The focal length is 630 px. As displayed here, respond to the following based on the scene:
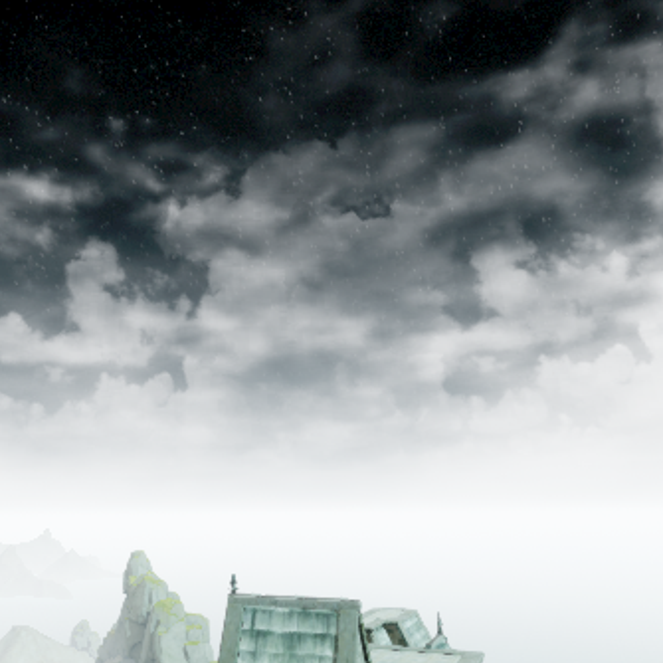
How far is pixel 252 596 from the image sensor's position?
28093mm

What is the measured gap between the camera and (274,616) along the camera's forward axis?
27.5 metres

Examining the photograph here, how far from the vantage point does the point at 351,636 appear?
2625 cm

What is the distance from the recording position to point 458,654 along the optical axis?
31.2m

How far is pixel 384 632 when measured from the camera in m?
48.7

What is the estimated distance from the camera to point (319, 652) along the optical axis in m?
26.3

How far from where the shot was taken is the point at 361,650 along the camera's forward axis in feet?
88.5

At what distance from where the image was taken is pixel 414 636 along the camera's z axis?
167 feet

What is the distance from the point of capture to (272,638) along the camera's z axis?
2705 centimetres
